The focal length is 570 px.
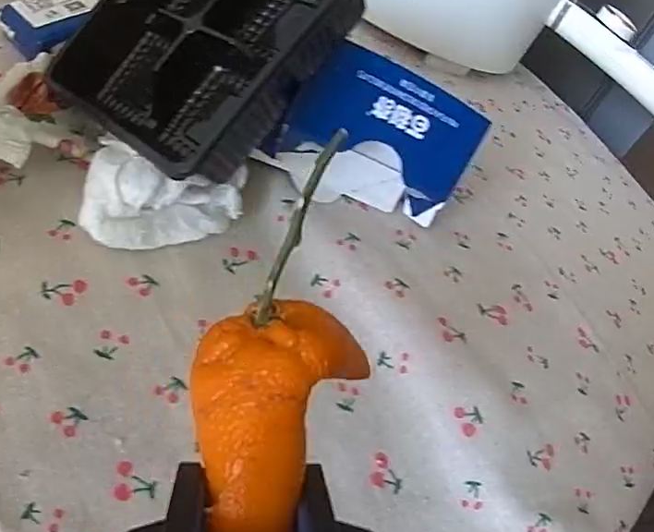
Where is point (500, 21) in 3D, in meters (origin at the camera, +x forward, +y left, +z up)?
(0.408, -0.140, 0.195)

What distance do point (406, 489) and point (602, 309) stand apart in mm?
186

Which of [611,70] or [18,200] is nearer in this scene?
[18,200]

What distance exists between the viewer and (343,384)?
0.745 feet

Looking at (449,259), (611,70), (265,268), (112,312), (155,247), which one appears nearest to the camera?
(112,312)

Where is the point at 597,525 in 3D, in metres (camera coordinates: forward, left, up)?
(0.216, -0.126, -0.111)

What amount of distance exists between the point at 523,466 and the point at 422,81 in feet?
0.562

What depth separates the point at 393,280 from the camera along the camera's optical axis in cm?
25.8

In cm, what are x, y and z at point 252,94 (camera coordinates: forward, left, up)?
(19.0, 2.4, 6.0)

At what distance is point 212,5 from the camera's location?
0.218 meters

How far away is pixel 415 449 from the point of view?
0.728 ft

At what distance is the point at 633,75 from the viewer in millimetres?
413

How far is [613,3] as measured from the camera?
0.546 m

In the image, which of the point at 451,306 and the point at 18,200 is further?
the point at 451,306

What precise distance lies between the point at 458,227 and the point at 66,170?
20.3cm

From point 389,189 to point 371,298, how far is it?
0.059 metres

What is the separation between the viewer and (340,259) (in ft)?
0.843

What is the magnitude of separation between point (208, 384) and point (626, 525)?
22.7cm

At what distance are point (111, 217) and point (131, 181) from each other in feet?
0.055

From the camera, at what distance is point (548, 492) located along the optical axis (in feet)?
0.713

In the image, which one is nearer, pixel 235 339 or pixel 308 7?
pixel 235 339

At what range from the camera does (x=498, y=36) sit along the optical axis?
42.1cm

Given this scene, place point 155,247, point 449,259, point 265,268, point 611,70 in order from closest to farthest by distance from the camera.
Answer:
point 155,247 → point 265,268 → point 449,259 → point 611,70
